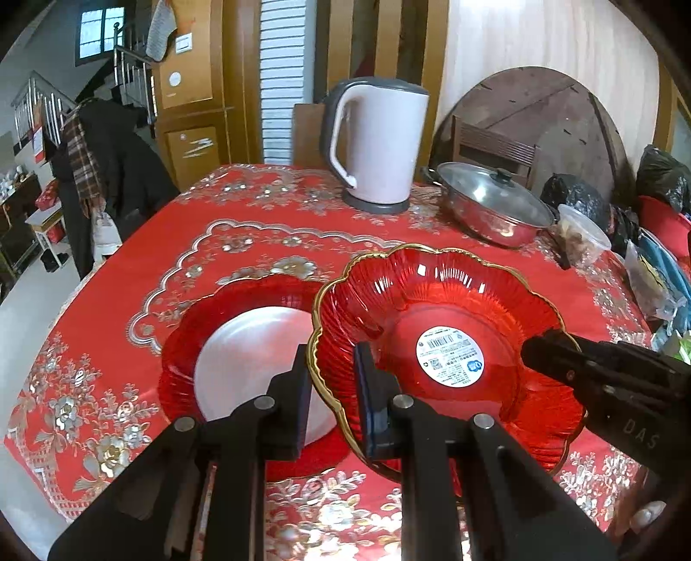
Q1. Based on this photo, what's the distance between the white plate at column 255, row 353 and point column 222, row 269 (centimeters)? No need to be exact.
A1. around 18 centimetres

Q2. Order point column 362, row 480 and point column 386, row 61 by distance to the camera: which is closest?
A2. point column 362, row 480

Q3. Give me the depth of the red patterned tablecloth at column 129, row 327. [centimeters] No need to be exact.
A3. around 26 centimetres

